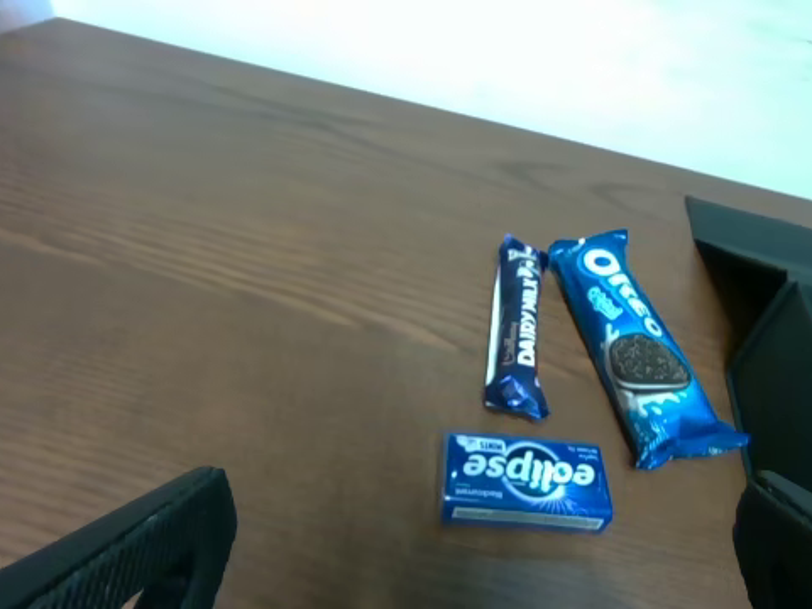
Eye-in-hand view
<question>What forward advance puts the fingertips level with the blue Oreo packet seen at (674, 428)?</question>
<answer>14.6 cm</answer>
<question>to reach the blue Oreo packet seen at (674, 428) do the jaws go right? Return a boolean.</question>
<answer>true</answer>
<question>Going 30 cm along the direction the fingers point: short of the blue Eclipse box seen at (528, 482) still? Return a boolean.</question>
<answer>false</answer>
<question>Does the direction the gripper faces take it within 4.6 cm of the blue Eclipse box seen at (528, 482)? Return a boolean.</question>
<answer>false</answer>
